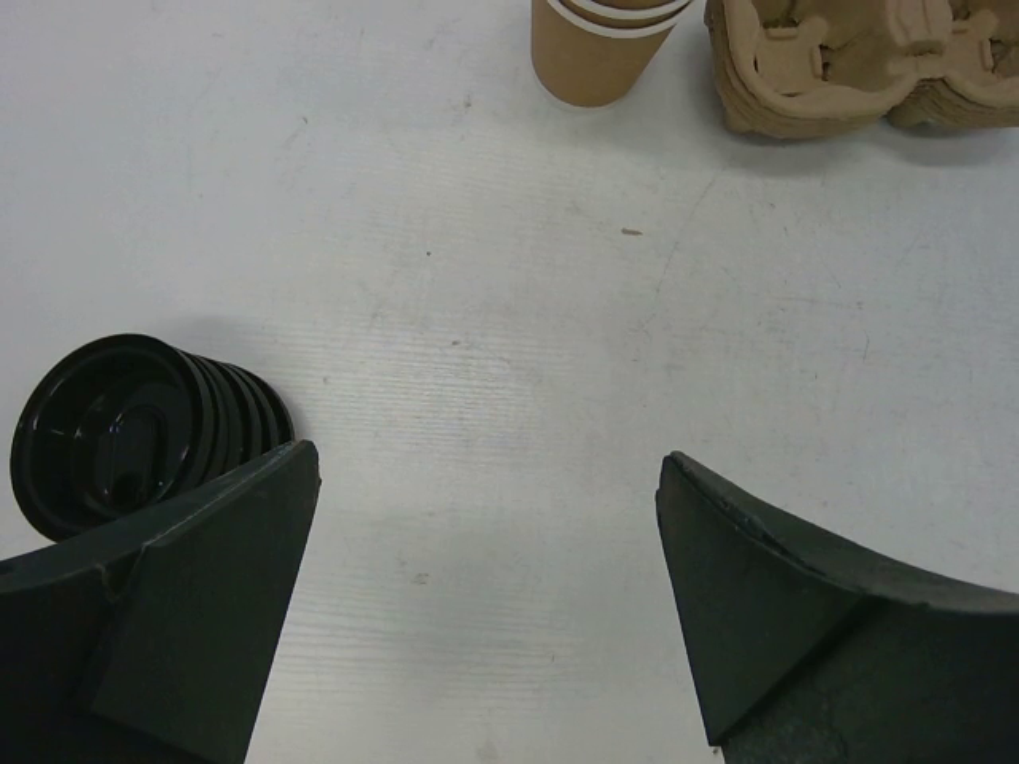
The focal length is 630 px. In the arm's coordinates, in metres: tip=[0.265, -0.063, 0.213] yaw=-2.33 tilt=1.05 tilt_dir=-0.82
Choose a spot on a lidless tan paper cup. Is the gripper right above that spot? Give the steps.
Lidless tan paper cup: pixel (589, 64)
Spot straight below the gripper: (467, 476)
Gap right in the picture ≈ 0.059 m
Gap up in the picture ≈ 0.210 m
Picture right, in the arm's axes = (cos(yaw), sin(yaw)) = (cos(-2.33), sin(-2.33)) = (-0.688, -0.725)
Picture up, in the arm's axes = (-sin(yaw), cos(yaw)) = (0.725, -0.688)
Move = gap right × picture right + gap up × picture up = 0.059 × (-0.688, -0.725) + 0.210 × (0.725, -0.688) = (0.112, -0.187) m
Target = tip + move = (0.265, -0.063) + (0.112, -0.187) = (0.377, -0.250) m
Length of the move = √(0.112² + (-0.187)²) = 0.218 m
Lined up (within 0.02 m)? 0.218 ≥ 0.02, so no
